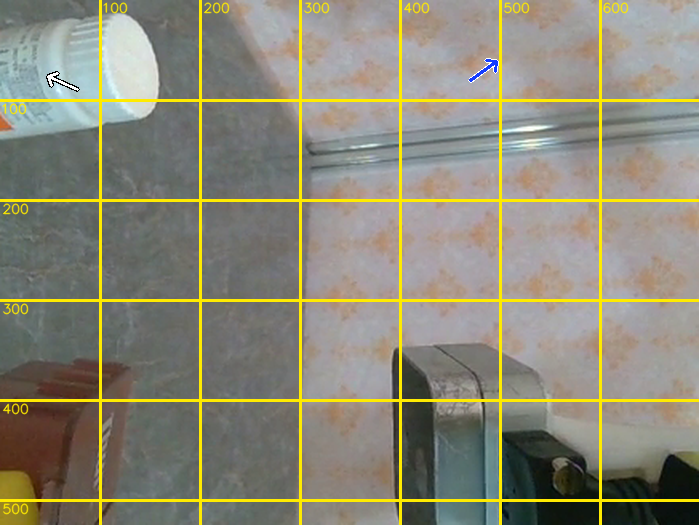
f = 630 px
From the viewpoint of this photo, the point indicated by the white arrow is 0.236m away.
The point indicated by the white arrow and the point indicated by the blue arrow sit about 0.557m from each other.
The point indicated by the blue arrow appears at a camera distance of 0.695m.
